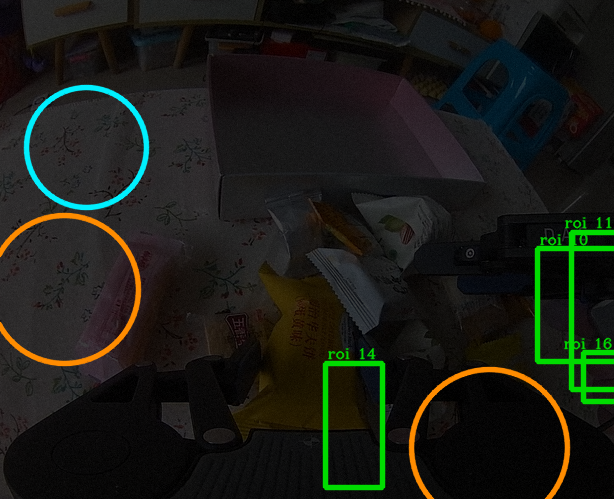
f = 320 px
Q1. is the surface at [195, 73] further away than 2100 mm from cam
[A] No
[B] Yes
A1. [A]

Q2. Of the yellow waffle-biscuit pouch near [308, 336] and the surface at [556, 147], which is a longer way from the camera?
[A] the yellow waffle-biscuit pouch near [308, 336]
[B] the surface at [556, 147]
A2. [B]

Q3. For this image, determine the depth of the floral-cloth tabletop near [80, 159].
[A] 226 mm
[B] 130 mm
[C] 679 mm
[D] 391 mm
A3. [A]

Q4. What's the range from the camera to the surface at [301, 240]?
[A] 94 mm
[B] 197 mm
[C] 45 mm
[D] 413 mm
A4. [B]

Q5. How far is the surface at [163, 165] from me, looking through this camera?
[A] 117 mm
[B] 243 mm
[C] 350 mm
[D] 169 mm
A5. [B]

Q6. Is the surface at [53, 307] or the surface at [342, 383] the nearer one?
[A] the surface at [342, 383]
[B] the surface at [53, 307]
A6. [A]

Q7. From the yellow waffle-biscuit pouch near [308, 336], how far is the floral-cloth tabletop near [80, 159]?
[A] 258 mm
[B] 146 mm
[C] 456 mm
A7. [A]

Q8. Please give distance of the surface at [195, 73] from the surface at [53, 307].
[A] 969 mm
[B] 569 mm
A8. [A]

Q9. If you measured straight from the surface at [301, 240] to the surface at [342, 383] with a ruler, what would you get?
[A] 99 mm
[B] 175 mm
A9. [A]

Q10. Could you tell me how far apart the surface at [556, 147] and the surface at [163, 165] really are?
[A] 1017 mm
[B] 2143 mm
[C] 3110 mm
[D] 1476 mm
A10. [B]

